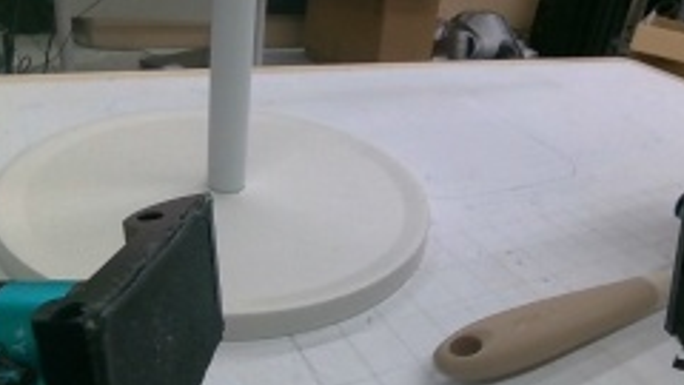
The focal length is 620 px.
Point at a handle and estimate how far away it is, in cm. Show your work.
Position in the image: (528, 335)
Edges: (546, 300), (563, 352)
Size in pixels = √((563 − 546)² + (352 − 300)²) = 55 px
True size ≈ 2.1 cm
Depth = focal length × true size ÷ size in pixels = 620 × 2.1 ÷ 55 = 23.7 cm
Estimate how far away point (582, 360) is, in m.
0.250
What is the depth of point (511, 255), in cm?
31.5
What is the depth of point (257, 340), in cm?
23.4
